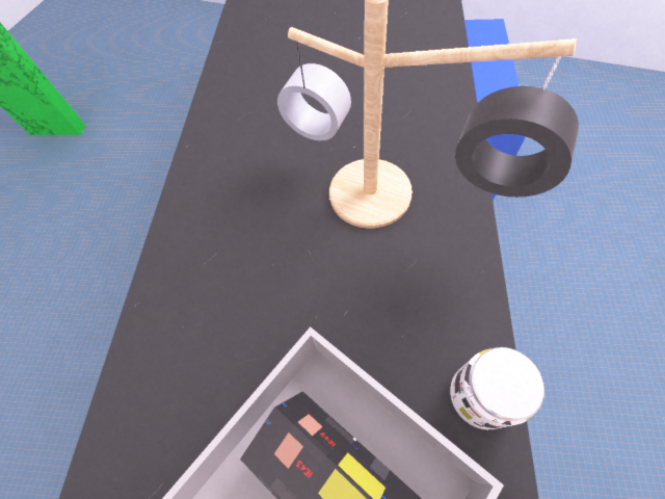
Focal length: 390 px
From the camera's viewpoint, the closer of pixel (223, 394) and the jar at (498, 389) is the jar at (498, 389).
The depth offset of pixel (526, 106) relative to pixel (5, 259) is -50.8 in.
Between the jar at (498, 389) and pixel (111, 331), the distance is 58.4 in.
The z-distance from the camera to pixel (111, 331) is 58.0 in.
